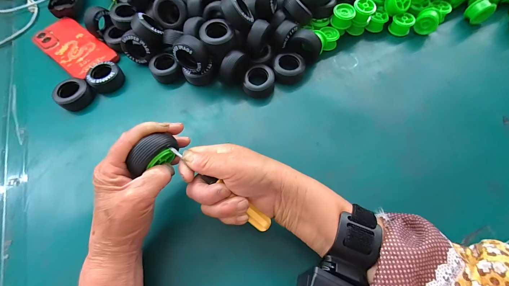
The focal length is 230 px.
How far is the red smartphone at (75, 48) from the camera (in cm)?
39.2
